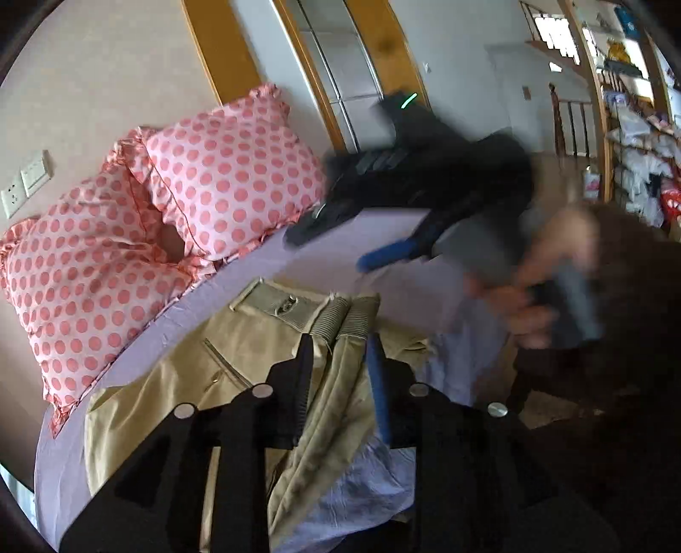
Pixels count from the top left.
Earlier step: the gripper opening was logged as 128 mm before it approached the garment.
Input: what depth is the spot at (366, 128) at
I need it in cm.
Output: 146.3
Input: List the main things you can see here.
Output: Bed, two pillows, tan garment, wall outlets, black grippers, a hand, shelves, stair railing
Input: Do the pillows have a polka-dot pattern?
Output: Yes, they do.
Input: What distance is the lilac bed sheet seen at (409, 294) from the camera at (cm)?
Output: 24.5
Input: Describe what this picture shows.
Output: A gripper camera looks over a bed with a light purple sheet, two polka-dot pillows and a tan garment, while a hand holds another black gripper device on the right.
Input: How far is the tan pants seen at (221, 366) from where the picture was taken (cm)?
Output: 21.2
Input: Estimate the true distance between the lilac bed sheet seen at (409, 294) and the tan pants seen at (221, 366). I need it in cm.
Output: 18.9
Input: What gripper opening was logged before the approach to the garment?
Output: 128 mm
